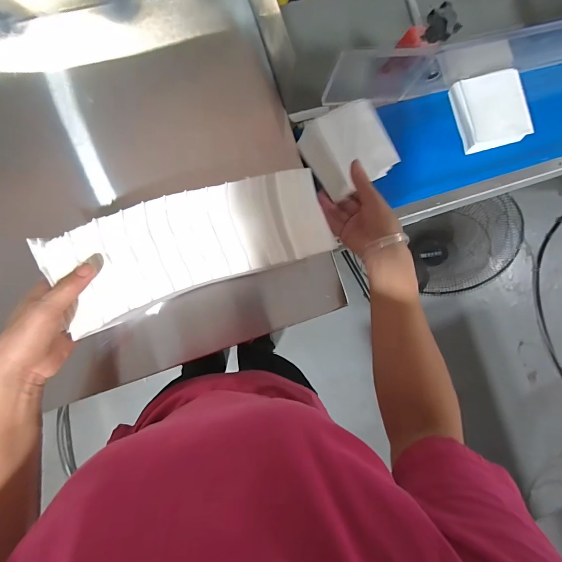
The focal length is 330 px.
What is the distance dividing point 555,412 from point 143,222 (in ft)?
6.239

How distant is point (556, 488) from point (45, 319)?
6.765ft

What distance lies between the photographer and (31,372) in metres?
0.309

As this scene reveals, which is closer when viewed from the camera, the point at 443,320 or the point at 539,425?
the point at 443,320

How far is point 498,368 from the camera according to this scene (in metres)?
1.490

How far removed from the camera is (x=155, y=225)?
35.5cm

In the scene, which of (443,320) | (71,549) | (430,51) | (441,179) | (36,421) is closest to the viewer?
(71,549)

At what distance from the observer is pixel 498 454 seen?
4.716 feet

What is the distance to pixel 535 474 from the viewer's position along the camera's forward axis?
1.499m

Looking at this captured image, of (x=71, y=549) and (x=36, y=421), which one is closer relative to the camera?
(x=71, y=549)

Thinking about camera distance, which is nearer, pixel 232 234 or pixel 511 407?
pixel 232 234

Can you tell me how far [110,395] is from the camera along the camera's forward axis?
1260mm

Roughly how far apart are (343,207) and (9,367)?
41.7 cm

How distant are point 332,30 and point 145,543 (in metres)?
1.797

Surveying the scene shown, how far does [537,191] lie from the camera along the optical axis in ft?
4.942

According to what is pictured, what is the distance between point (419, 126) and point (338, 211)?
0.233 metres

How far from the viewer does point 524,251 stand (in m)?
1.483

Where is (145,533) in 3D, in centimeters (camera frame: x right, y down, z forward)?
(-7.4, 13.7, 18.0)

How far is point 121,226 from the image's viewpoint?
34.9 cm

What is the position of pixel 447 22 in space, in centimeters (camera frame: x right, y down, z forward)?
(21.1, -32.7, 42.0)

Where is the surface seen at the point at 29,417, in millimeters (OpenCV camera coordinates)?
(-236, 128, 311)

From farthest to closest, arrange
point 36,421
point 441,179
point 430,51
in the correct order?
point 441,179, point 430,51, point 36,421

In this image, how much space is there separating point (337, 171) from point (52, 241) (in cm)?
34.9
